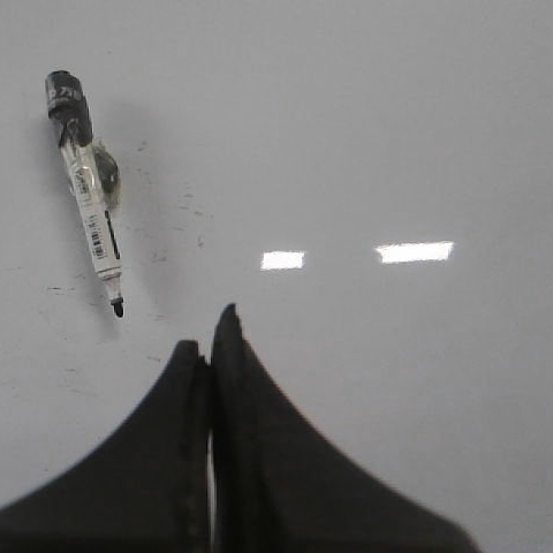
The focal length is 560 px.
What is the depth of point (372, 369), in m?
0.322
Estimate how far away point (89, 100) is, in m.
0.334
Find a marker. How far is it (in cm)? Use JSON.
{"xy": [92, 169], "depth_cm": 30.6}
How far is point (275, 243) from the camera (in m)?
0.329
